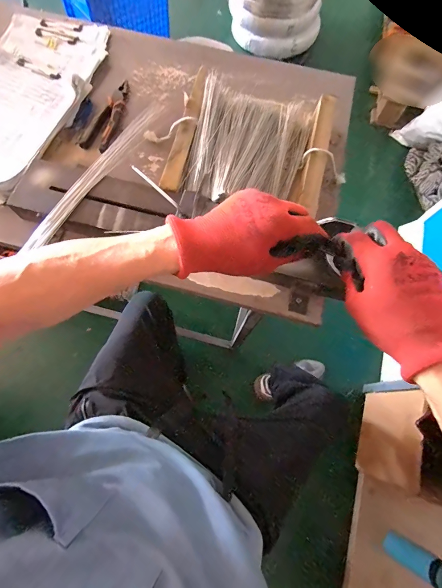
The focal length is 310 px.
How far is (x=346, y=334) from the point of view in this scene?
3.619ft

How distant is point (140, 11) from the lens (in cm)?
119.7

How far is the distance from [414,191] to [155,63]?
1230 millimetres

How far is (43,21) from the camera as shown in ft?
2.16

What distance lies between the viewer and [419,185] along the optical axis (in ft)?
4.38

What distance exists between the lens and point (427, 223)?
3.790ft

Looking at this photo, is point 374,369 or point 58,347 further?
point 374,369

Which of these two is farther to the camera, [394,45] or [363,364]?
[394,45]

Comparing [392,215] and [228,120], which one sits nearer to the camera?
[228,120]

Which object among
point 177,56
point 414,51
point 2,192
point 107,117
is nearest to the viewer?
point 2,192

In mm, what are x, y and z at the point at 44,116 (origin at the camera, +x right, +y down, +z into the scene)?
(-334, -338, 571)

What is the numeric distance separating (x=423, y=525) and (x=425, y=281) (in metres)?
0.85

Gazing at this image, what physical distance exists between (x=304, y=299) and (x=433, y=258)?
81.0 cm

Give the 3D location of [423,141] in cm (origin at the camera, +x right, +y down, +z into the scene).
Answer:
(85.4, -65.1, 131.3)

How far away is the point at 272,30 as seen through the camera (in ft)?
4.69

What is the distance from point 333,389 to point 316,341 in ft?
0.56

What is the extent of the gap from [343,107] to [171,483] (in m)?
0.75

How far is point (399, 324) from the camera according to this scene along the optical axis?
253 millimetres

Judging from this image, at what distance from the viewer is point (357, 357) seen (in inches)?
42.43

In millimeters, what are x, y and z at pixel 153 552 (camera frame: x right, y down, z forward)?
(-54, 203, 252)

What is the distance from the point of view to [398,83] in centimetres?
138.1

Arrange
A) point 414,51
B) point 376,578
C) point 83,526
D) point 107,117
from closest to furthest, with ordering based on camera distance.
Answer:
1. point 83,526
2. point 107,117
3. point 376,578
4. point 414,51

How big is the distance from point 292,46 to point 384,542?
2006 mm
